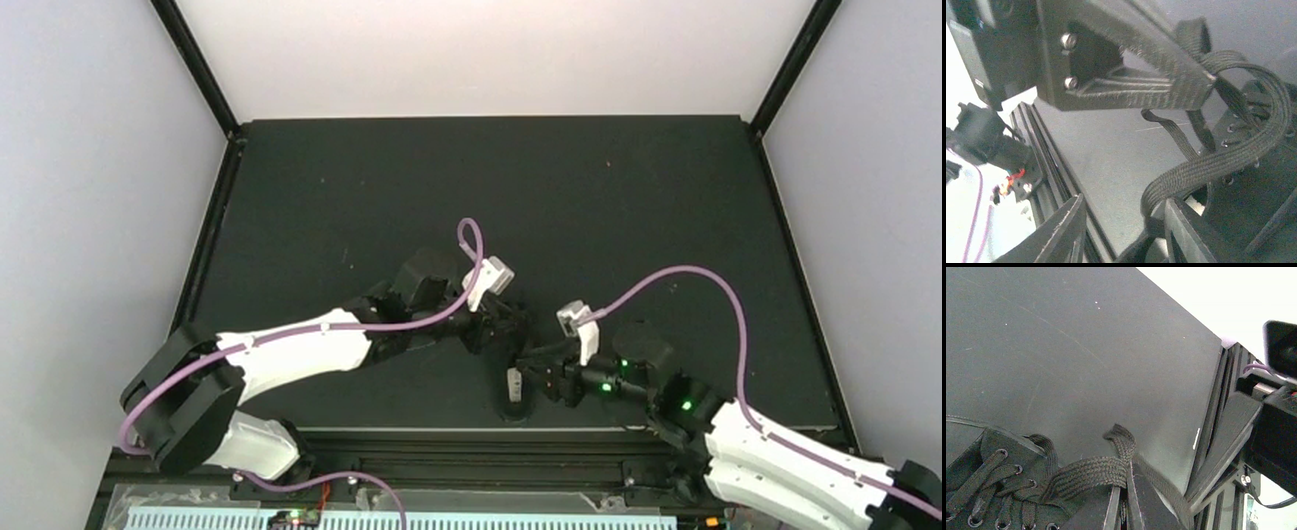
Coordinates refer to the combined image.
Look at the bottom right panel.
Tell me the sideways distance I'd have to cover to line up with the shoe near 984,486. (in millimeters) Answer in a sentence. The left-right offset of the shoe near 984,486 with respect to the end effector is 95 millimeters left.
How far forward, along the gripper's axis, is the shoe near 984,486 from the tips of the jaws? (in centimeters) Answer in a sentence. To be level with the shoe near 984,486, the gripper must still advance 3.2 centimeters.
